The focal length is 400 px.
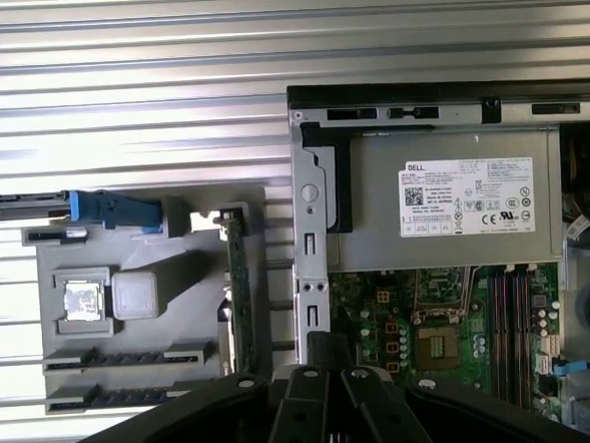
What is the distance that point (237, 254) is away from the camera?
0.320 m

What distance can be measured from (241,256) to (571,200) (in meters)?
0.300

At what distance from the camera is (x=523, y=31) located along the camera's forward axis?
37.7 cm

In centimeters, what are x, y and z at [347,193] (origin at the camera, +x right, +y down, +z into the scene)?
(2.8, -1.5, 21.1)

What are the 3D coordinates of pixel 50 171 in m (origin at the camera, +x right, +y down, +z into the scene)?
(-0.235, -0.048, 0.380)

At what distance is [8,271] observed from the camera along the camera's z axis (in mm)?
381

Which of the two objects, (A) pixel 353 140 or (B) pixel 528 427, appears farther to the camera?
(A) pixel 353 140

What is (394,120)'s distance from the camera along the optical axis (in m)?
0.213

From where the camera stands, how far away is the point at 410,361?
14.42 inches

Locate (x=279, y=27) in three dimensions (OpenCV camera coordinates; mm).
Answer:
(-14, -186, 378)

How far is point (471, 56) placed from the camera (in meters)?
0.377

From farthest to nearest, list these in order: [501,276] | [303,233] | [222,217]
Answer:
[501,276]
[222,217]
[303,233]

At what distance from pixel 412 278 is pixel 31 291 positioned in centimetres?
36.3

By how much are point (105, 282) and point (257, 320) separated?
14.5 centimetres

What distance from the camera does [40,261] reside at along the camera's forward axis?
372 millimetres

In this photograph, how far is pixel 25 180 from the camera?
1.248ft

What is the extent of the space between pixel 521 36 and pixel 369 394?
0.408 metres

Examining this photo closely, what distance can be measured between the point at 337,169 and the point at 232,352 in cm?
17.1

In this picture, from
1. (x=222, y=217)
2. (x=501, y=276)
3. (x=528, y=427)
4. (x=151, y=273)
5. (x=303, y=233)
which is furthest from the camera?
(x=501, y=276)

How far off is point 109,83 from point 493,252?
0.363 m

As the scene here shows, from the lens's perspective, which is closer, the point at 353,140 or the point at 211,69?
the point at 353,140

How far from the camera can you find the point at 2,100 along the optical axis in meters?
0.380

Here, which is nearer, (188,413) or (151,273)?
(188,413)
